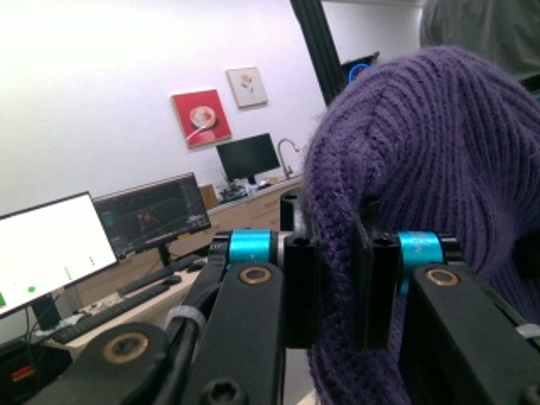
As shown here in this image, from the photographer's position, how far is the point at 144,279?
1893 millimetres

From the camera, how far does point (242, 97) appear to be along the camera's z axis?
3.710 m

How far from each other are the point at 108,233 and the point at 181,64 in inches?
85.22

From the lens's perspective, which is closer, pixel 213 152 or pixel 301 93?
pixel 213 152

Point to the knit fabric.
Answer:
(439, 178)

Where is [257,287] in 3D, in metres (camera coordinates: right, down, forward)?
(-0.002, 0.016, 0.070)

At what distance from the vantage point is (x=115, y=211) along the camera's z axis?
183.9 cm

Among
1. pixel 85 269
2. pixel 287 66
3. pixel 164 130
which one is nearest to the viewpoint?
pixel 85 269

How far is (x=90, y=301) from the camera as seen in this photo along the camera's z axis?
2.346 meters

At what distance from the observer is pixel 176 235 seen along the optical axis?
198.0 centimetres

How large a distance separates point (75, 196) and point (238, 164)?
6.410ft

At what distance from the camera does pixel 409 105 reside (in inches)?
5.22

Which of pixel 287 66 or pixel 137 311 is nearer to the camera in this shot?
pixel 137 311

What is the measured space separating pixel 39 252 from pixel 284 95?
3.014m

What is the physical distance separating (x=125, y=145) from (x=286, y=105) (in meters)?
1.726

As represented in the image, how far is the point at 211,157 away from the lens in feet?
11.479

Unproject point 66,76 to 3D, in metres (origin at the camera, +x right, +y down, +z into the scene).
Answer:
(-1.586, -0.985, 2.942)

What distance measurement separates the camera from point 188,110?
11.238 ft
